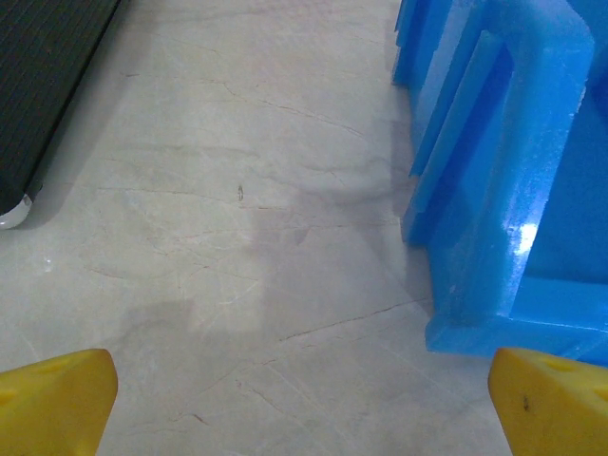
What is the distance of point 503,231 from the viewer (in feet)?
0.303

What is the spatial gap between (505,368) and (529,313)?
0.022 metres

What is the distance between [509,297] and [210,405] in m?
0.105

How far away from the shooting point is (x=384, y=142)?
0.226 meters

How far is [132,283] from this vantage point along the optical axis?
16.2 centimetres

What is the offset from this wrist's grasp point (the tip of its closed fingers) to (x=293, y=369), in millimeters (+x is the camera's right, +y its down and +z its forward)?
(-3, 19, 50)

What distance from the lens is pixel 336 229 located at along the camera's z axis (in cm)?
18.4

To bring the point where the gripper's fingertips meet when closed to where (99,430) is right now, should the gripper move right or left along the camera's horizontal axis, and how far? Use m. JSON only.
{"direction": "left", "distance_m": 0.048}

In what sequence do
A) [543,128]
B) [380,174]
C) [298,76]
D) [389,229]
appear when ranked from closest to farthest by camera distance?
[543,128]
[389,229]
[380,174]
[298,76]

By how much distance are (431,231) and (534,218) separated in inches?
3.07

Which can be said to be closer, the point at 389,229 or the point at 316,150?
the point at 389,229

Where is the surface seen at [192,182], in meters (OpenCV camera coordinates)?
(-0.057, -0.025, 0.199)

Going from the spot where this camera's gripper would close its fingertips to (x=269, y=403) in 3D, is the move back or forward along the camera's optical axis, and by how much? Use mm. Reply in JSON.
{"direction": "forward", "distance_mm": 43}

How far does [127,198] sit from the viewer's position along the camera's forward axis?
0.190m

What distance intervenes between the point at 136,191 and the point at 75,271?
0.166 feet

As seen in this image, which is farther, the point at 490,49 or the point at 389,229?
the point at 389,229

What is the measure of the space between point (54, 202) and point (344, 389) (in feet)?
0.540

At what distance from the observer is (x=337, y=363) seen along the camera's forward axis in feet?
0.476

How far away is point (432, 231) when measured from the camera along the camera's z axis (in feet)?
0.547

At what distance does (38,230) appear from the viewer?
17.6 centimetres

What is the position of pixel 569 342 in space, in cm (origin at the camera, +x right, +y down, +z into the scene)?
(7.8, 3.2, 10.6)

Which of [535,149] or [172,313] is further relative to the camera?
[172,313]

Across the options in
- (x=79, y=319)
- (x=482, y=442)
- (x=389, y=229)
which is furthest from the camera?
(x=389, y=229)

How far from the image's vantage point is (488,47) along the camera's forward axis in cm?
9.8

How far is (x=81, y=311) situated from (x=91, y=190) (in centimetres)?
6.9

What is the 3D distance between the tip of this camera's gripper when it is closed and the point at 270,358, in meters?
0.056

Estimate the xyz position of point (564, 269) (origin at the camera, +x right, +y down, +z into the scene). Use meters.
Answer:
(0.124, 0.019, 0.172)
